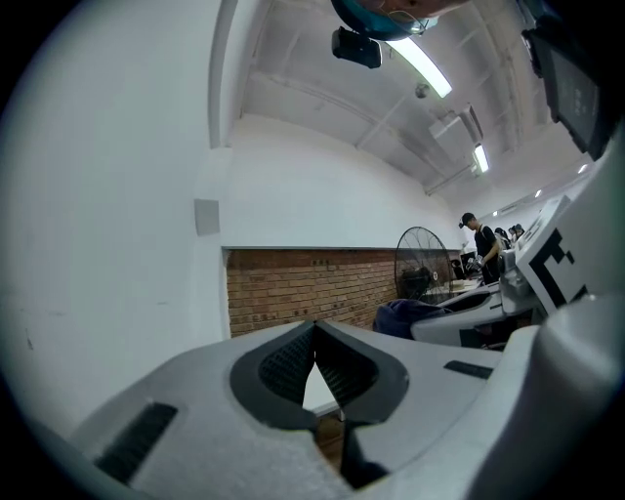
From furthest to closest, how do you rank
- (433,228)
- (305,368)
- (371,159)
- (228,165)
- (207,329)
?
(433,228) → (371,159) → (228,165) → (207,329) → (305,368)

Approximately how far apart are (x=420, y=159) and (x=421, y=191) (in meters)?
0.75

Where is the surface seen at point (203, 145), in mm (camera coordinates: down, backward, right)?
(-678, -711, -712)

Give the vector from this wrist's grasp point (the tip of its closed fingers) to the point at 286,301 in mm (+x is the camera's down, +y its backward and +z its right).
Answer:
(366, -1023, -219)

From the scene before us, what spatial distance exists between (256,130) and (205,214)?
1.26 metres

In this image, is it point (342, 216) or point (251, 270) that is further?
point (342, 216)

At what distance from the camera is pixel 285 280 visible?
118.0cm

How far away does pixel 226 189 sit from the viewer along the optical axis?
101.0cm

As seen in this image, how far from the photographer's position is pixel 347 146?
1957 millimetres

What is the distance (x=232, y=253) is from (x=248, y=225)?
10.33 inches

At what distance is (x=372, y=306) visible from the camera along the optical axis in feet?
4.80

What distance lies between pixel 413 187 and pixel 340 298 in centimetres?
289.2

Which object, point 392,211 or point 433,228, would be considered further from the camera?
point 433,228

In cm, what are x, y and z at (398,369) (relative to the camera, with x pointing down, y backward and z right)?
(5.0, -4.6, 3.6)

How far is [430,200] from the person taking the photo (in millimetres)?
2911

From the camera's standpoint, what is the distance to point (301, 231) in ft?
3.93

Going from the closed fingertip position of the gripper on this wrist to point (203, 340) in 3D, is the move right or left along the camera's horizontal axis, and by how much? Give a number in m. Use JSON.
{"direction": "left", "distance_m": 0.641}

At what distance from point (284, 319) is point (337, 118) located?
2.47 meters

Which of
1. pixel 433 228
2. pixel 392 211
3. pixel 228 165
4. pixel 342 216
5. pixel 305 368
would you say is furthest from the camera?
pixel 433 228

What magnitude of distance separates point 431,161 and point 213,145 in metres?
3.77

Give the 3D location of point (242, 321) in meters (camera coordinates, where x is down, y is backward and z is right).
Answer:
(0.531, -0.952, -0.511)

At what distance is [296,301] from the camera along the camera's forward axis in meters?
1.17

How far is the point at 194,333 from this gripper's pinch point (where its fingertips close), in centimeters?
93.7

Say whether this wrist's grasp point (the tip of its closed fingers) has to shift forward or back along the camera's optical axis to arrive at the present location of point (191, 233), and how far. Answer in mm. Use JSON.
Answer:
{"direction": "forward", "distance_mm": 615}

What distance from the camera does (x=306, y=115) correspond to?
155.3 cm

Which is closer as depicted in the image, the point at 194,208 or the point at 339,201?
the point at 194,208

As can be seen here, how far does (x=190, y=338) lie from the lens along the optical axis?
1.835 ft
